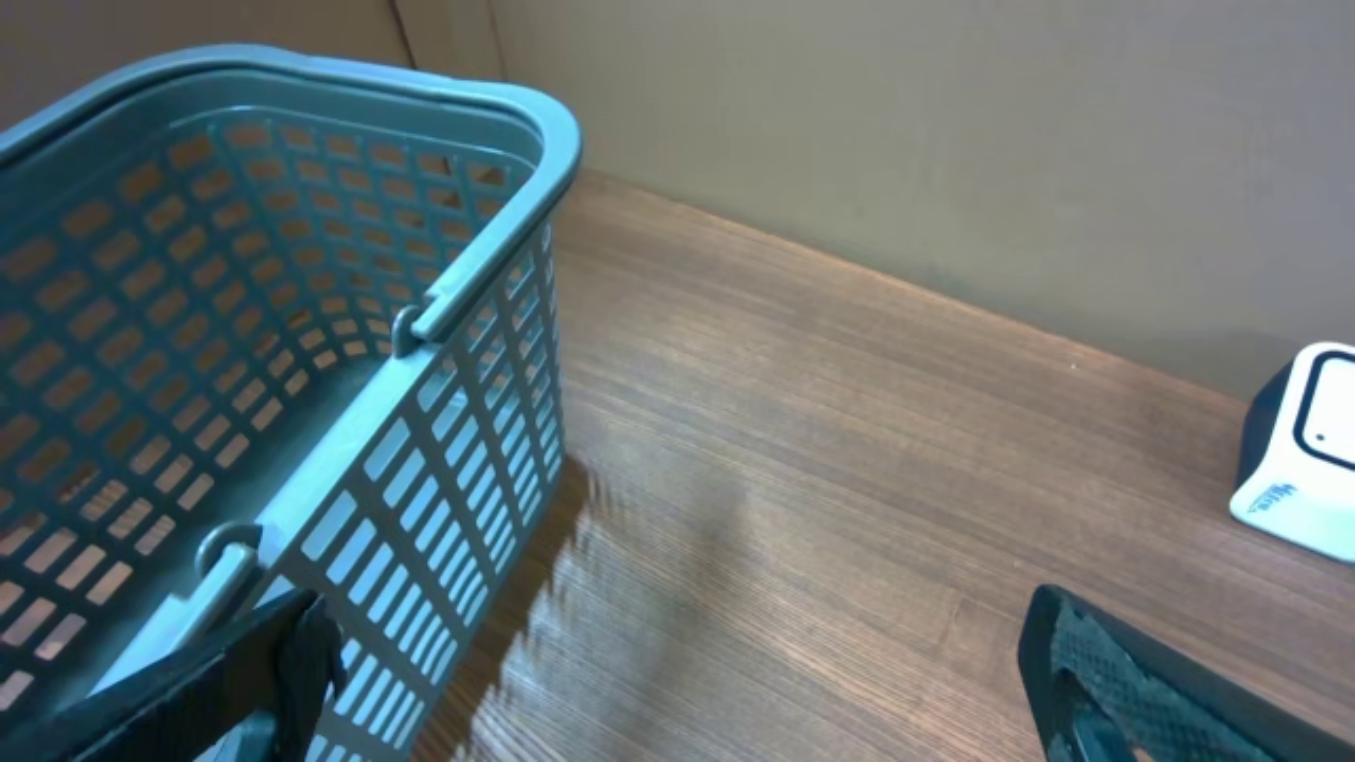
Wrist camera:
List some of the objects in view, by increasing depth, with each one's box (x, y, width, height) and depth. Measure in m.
white and black device: [1230, 343, 125, 220], 0.452 m
teal plastic basket: [0, 47, 580, 711], 0.508 m

